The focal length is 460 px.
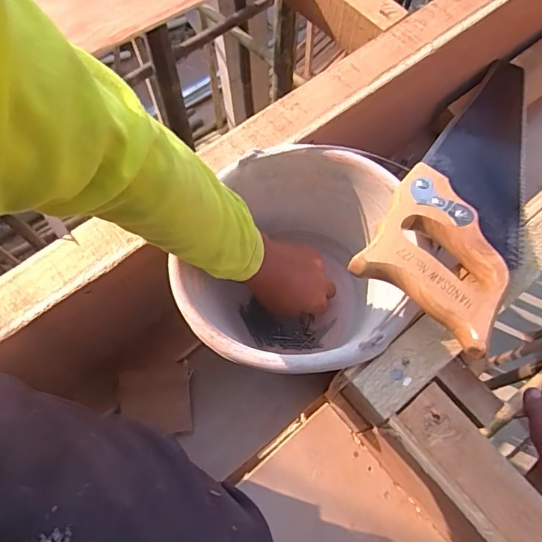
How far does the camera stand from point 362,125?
22.90 inches

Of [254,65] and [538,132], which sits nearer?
[538,132]

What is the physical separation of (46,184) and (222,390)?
39.7 centimetres

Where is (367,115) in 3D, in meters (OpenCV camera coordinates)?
(0.120, -0.193, 0.568)

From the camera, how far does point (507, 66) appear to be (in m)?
0.71

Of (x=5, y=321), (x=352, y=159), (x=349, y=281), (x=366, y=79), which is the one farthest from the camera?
(x=349, y=281)

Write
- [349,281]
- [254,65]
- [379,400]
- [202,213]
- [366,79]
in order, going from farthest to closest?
[254,65], [349,281], [366,79], [379,400], [202,213]

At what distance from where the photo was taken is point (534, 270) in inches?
17.37

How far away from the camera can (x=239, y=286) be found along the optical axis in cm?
58.2

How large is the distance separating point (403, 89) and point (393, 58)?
0.134 feet

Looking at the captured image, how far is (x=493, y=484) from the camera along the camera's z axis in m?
0.37

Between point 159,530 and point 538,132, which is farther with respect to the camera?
point 538,132

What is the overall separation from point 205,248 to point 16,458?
214 millimetres

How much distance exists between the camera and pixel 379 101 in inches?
21.91

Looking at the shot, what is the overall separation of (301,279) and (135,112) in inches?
11.12

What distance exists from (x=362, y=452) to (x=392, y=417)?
0.18m

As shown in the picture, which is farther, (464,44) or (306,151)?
(464,44)

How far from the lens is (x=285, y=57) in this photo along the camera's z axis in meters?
1.60

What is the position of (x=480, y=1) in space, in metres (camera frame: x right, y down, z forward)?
(0.269, -0.346, 0.586)

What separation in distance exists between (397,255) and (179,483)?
9.27 inches

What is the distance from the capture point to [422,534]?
50.7 centimetres

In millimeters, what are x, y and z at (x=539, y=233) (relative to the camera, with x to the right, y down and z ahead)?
(269, -38, 455)

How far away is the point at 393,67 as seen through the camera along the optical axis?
0.54m
